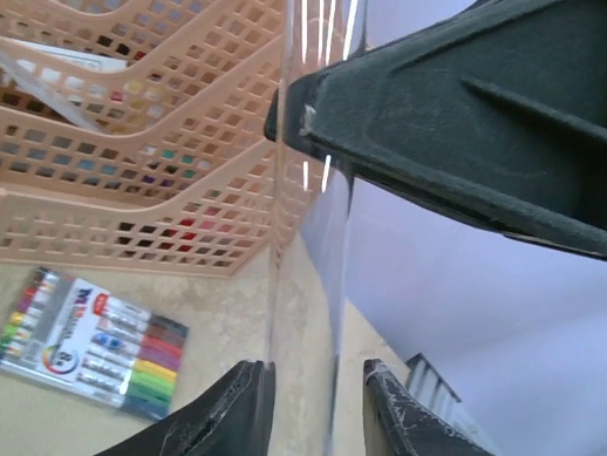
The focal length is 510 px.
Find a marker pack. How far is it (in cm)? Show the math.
Pixel: (84, 342)
Endpoints: (11, 315), (179, 370)
Apparent span = sqrt((179 - 11)^2 + (370 - 315)^2) = 177 px
True span ≈ 13.9 cm
Depth = focal length * true span / apparent span = 510 * 13.9 / 177 = 40.1 cm
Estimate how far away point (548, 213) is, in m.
0.114
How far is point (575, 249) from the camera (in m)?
0.118
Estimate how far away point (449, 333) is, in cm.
72.5
